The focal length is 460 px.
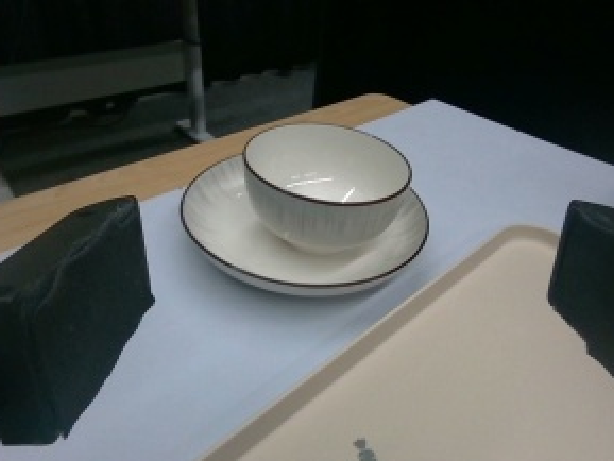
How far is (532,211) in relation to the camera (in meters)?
0.422

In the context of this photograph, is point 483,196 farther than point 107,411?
Yes

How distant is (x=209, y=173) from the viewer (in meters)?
0.376

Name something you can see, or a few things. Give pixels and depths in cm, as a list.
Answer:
- white bowl [328,183]: 38.0 cm

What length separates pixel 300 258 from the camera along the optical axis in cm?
33.9

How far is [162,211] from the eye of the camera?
38.3 cm

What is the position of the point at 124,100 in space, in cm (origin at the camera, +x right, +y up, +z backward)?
(-84.2, 59.8, -215.4)

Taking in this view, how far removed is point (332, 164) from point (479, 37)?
0.722 metres

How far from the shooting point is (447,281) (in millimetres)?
320

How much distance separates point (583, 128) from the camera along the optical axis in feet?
2.586

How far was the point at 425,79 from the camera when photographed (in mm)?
1063

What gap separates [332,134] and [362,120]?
0.266 meters

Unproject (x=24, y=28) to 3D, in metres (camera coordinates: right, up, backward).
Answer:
(-0.946, 0.676, -1.569)

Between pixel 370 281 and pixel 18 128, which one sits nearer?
pixel 370 281

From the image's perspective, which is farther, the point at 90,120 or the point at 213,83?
the point at 213,83

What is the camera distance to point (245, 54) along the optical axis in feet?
7.766

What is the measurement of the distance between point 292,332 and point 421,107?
1.435 feet

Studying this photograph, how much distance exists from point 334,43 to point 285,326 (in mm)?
1189
